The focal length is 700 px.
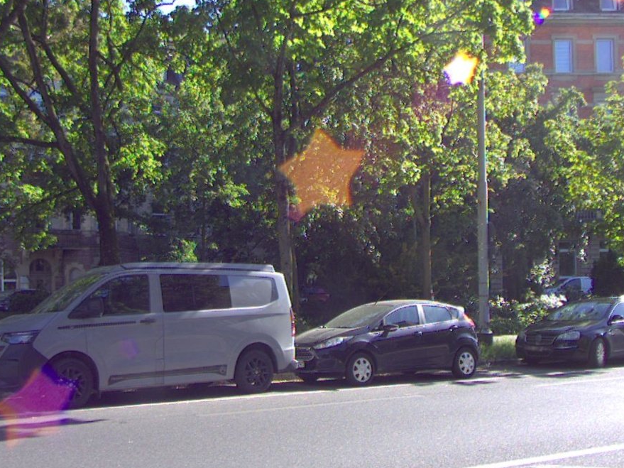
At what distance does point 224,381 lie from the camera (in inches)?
479

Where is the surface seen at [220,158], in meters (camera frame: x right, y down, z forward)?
(-3.11, -2.45, 23.40)

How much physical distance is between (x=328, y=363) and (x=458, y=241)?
54.9 ft

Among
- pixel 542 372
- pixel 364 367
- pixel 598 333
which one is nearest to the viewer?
pixel 364 367

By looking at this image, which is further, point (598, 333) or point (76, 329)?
point (598, 333)

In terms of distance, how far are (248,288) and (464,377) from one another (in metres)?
4.23

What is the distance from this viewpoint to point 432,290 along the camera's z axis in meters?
27.0

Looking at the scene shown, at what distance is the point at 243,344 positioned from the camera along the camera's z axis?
11.2m

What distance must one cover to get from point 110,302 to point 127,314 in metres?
1.85

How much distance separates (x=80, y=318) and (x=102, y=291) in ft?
6.96

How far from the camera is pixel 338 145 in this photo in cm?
2040

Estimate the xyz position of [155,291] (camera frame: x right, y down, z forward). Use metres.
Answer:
(-2.34, 0.82, 10.16)

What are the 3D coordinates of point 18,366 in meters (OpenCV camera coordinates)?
(-3.88, 1.67, 8.73)

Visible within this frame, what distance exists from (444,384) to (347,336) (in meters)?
1.79

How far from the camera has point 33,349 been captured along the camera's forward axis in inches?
347

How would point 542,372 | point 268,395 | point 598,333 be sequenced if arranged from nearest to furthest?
point 268,395
point 542,372
point 598,333

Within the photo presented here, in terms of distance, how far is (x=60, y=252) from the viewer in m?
43.0

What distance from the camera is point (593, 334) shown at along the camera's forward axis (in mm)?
15805

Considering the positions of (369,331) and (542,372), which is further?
(542,372)

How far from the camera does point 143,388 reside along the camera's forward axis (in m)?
11.2

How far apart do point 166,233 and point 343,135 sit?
21.9m

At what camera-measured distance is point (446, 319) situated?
13592mm

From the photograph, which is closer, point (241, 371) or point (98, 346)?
point (98, 346)
